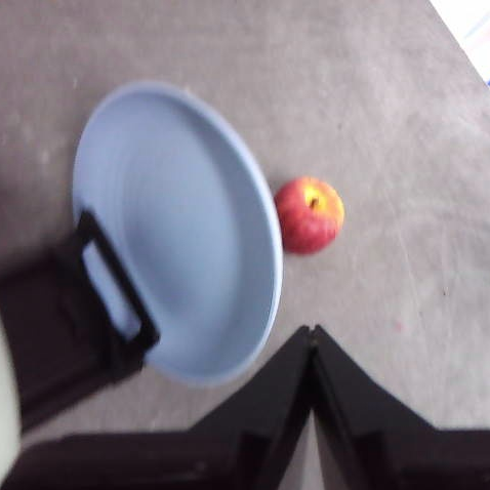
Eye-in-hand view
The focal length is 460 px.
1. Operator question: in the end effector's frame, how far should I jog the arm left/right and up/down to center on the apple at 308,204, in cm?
left by 0.3 cm and down by 4.6 cm
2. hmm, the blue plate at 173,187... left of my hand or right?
left
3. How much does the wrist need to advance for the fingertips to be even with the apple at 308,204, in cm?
32.4 cm
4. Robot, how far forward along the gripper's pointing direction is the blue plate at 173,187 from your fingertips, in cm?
22.2 cm
